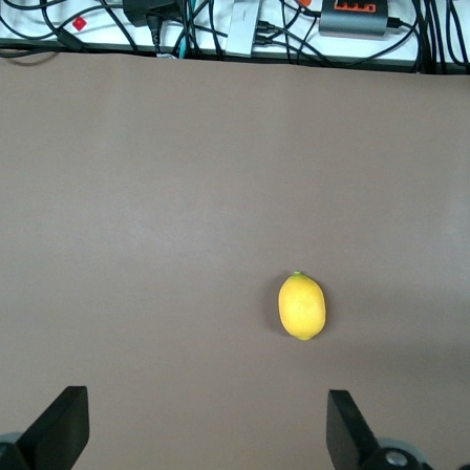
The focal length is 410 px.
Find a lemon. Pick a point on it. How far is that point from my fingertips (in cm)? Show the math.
Where the fingertips would meet: pixel (208, 410), depth ~ 16.4 cm
Lemon: pixel (301, 306), depth ~ 53.2 cm
Forward = object depth - fingertip depth = 53.2 - 16.4 = 36.8 cm
Right of the fingertips ~ 9.8 cm
Down from the fingertips ~ 0.4 cm
Distance = sqrt(forward**2 + right**2 + down**2) = sqrt(36.8**2 + 9.8**2 + 0.4**2) = 38.1 cm
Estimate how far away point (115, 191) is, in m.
0.620
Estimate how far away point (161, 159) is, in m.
0.614
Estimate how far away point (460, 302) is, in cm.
57.0
